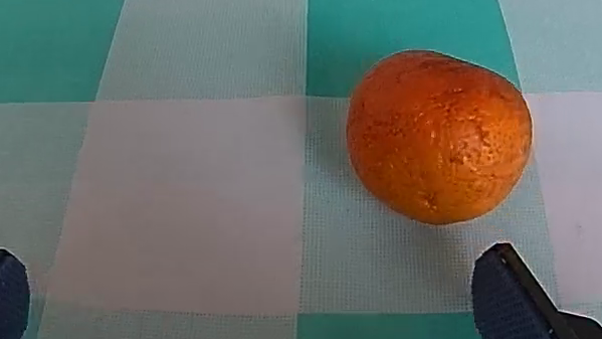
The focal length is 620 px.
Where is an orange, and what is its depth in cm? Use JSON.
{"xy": [441, 135], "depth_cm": 11.1}
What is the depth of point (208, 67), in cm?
16.9
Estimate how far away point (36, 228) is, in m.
0.144
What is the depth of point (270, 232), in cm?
13.6
